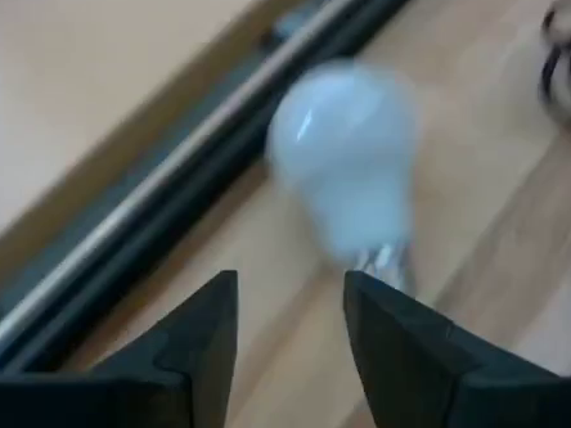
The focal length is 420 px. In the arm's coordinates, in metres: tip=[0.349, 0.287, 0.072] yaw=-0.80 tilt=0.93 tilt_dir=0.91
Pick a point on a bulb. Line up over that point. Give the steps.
Bulb: at (344, 124)
Going straight down, the gripper lands at: (312, 353)
Offset right in the image: about 0.021 m
Offset up in the image: about 0.066 m
Image right, in the arm's axes = (cos(yaw), sin(yaw)) = (cos(-0.80), sin(-0.80)) = (0.697, -0.717)
Image up, in the arm's axes = (-sin(yaw), cos(yaw)) = (0.717, 0.697)
Move = offset right * image right + offset up * image up = 0.021 * (0.697, -0.717) + 0.066 * (0.717, 0.697) = (0.062, 0.031) m
New position = tip + move = (0.349, 0.287) + (0.062, 0.031) = (0.411, 0.318) m
Distance to move = sqrt(0.062^2 + 0.031^2) = 0.069 m
Lined up before moving (within 0.02 m)? 0.069 >= 0.02, so no
